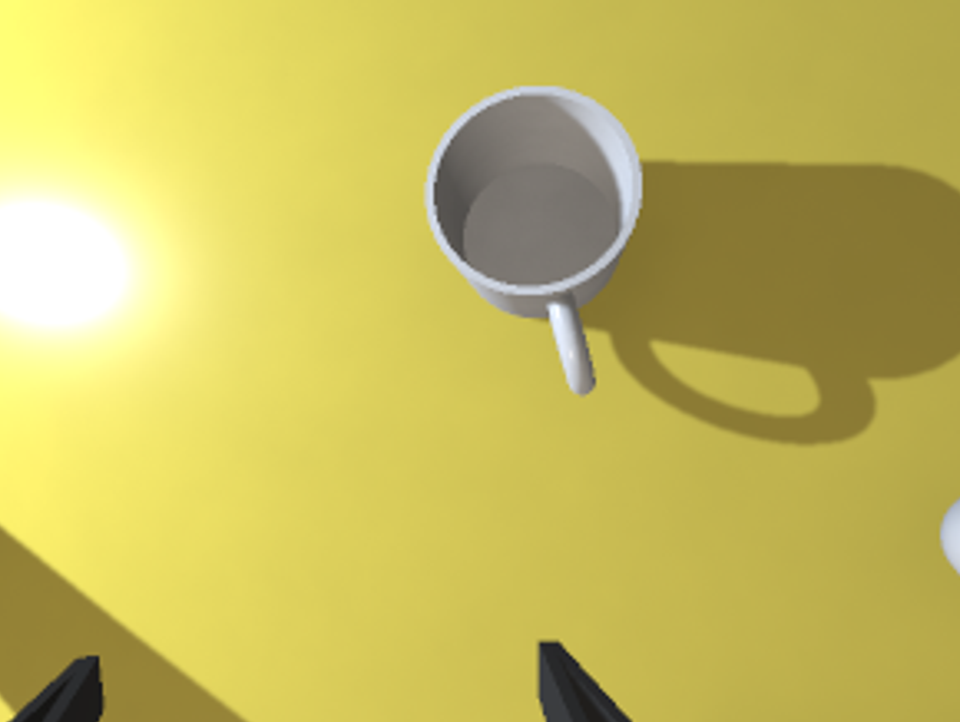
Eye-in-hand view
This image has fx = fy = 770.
How far does the mug seen at 537,206 sit from the gripper fingertips? Use a full sentence.
Answer: From the fingertips, the distance to the mug seen at 537,206 comes to 10 inches.
How far does point 796,425 sit from the gripper fingertips? Use a full sentence.
Answer: From the fingertips, the distance to point 796,425 comes to 10 inches.
How far does point 137,193 sit from the gripper fingertips? Use a full sentence.
Answer: From the fingertips, the distance to point 137,193 comes to 13 inches.
